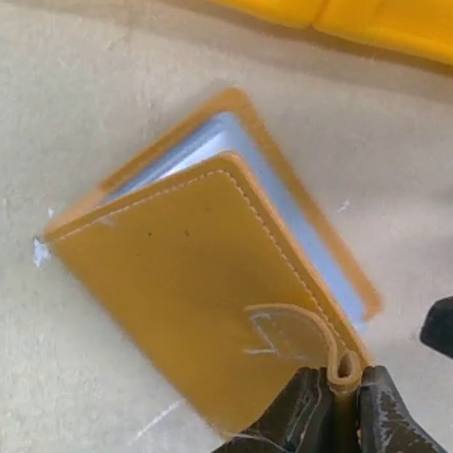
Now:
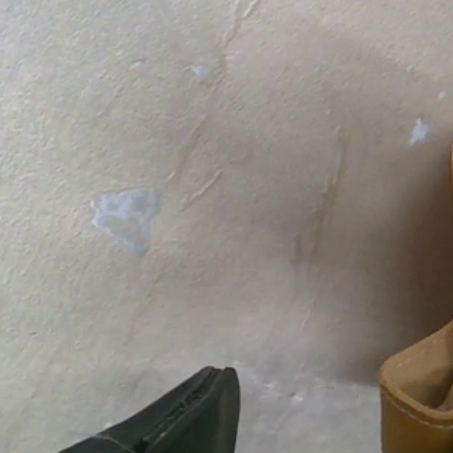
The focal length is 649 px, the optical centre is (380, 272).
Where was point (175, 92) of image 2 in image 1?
out of view
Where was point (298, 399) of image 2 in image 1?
out of view
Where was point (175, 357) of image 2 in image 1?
out of view
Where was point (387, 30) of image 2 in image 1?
out of view
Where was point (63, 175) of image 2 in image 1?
out of view
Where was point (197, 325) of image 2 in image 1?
out of view
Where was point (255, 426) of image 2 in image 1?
out of view
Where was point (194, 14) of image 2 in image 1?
out of view
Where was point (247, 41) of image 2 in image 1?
out of view
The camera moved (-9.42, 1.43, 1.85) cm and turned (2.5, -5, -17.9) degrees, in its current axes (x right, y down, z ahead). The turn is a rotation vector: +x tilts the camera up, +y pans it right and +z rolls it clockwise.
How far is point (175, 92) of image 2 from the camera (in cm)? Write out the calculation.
Same point in image 1: out of view, so can't triangulate
Estimated depth ≈ 16.3 cm
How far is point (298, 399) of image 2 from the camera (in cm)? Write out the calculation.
Same point in image 1: out of view, so can't triangulate
Estimated depth ≈ 19.7 cm
